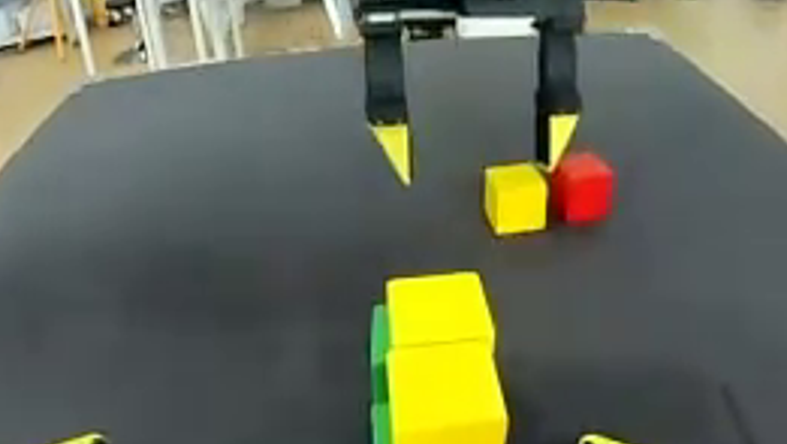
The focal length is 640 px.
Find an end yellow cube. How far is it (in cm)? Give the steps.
Position in the image: (429, 306)
Edge pixels: (387, 312), (486, 309)
Size in the image = sqrt((486 - 387)^2 + (312 - 309)^2) = 99 px
Physical size: about 3.0 cm
Distance from the camera = focal length * physical size / size in the image = 640 * 3.0 / 99 = 19.4 cm
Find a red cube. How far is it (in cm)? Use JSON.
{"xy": [583, 182], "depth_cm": 36.8}
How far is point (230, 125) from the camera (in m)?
0.538
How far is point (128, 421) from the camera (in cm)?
27.3
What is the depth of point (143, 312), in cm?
33.9
